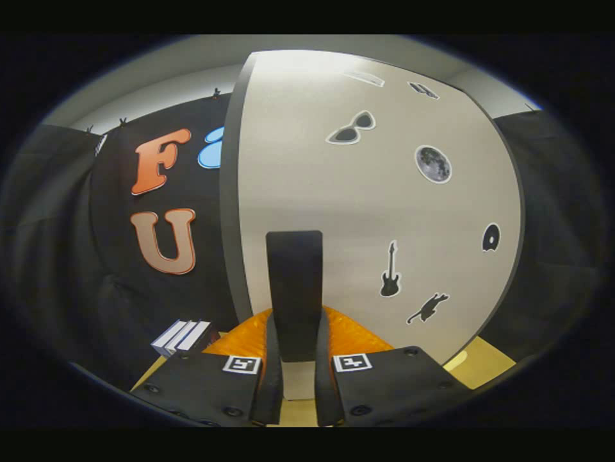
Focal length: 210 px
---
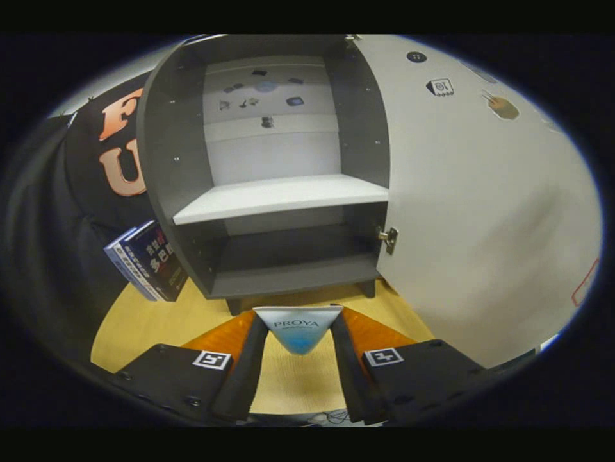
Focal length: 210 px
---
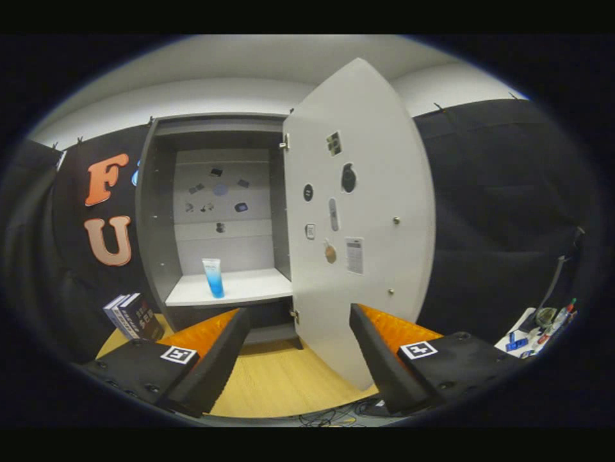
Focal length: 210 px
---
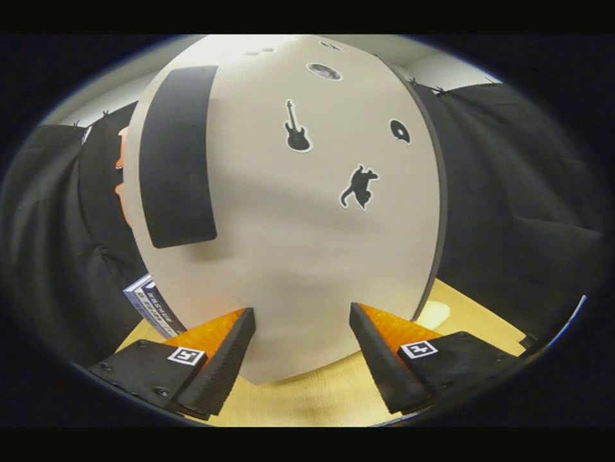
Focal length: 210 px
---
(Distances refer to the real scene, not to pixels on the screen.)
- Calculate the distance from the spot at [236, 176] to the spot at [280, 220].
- 5.4 cm
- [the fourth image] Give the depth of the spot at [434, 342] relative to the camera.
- 8.1 cm
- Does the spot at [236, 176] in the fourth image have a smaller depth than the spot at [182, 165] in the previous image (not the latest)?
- yes
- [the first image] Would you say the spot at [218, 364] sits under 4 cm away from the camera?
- no
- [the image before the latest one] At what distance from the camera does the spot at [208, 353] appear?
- 8.1 cm
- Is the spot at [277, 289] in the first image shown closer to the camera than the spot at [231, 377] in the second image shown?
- no
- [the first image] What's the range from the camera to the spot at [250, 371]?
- 6.2 cm
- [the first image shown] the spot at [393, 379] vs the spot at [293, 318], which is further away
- the spot at [293, 318]
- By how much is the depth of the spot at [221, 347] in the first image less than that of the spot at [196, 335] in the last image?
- 2.0 cm
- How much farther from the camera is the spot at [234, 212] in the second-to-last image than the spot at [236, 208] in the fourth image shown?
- 63.5 cm
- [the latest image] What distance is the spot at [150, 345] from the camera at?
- 6.9 cm
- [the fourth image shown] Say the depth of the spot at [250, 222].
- 15.7 cm
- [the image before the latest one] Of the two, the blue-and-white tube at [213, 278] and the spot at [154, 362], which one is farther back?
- the blue-and-white tube at [213, 278]
